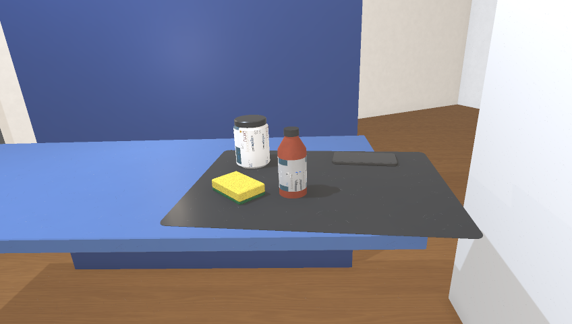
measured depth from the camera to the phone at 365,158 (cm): 87
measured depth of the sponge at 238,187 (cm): 69
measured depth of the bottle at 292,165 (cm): 67
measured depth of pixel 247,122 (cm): 81
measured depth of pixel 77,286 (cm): 145
